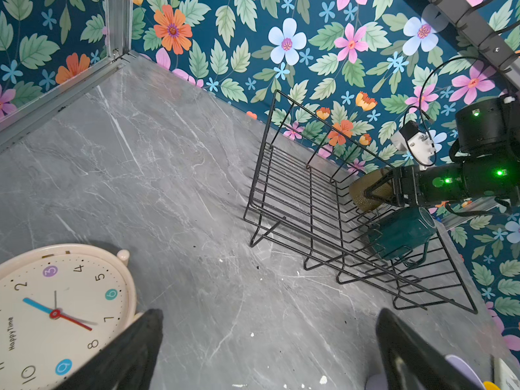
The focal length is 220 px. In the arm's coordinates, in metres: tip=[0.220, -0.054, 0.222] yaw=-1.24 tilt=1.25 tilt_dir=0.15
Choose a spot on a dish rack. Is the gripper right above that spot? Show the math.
Dish rack: pixel (303, 213)
Spot straight below the gripper: (173, 377)
Offset right in the image ~ 0.196 m
Offset up in the image ~ 0.271 m
Image right, in the arm's axes = (cos(yaw), sin(yaw)) = (cos(-1.24), sin(-1.24)) = (0.325, -0.946)
Image up, in the arm's axes = (-sin(yaw), cos(yaw)) = (0.946, 0.325)
Move = offset right * image right + offset up * image up = 0.196 * (0.325, -0.946) + 0.271 * (0.946, 0.325) = (0.320, -0.097) m
Target = tip + move = (0.220, -0.054) + (0.320, -0.097) = (0.540, -0.151) m
Length of the move = sqrt(0.320**2 + (-0.097)**2) = 0.334 m
Lined up (within 0.02 m)? 0.334 >= 0.02, so no
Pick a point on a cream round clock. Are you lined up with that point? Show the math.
Cream round clock: pixel (54, 302)
Spot straight below the gripper: (173, 377)
Offset right in the image ~ -0.125 m
Offset up in the image ~ 0.046 m
Image right, in the arm's axes = (cos(yaw), sin(yaw)) = (cos(-1.24), sin(-1.24)) = (0.325, -0.946)
Image up, in the arm's axes = (-sin(yaw), cos(yaw)) = (0.946, 0.325)
Move = offset right * image right + offset up * image up = -0.125 * (0.325, -0.946) + 0.046 * (0.946, 0.325) = (0.003, 0.133) m
Target = tip + move = (0.220, -0.054) + (0.003, 0.133) = (0.223, 0.079) m
Length of the move = sqrt(0.003**2 + 0.133**2) = 0.133 m
Lined up (within 0.02 m)? 0.133 >= 0.02, so no
